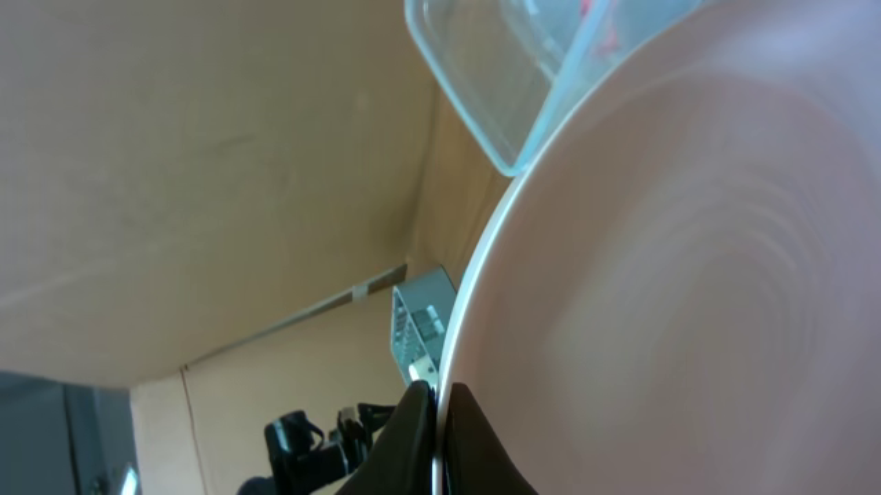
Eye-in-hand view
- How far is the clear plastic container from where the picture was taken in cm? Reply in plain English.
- Measured from the camera, the clear plastic container is 37.0 centimetres away.
